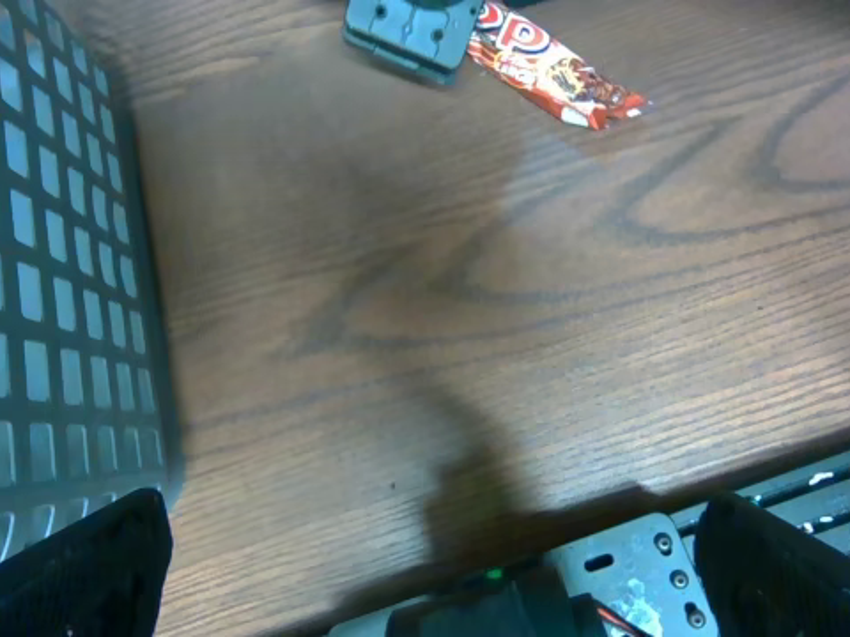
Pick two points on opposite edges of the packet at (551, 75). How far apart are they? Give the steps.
Actual size ≈ 4.3 cm
Opposite edges: (534, 101), (569, 50)
Apparent size = √((569 - 534)² + (101 - 50)²) = 62 px
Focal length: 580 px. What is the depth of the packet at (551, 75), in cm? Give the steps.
Depth = focal length · actual size / apparent size = 580 · 4.3 / 62 = 40.2 cm
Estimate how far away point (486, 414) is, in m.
0.356
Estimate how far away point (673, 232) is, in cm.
36.4
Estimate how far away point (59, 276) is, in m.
0.279
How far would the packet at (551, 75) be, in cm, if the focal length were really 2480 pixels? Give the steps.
Depth = focal length · actual size / apparent size = 2480 · 4.3 / 62 = 172.0 cm
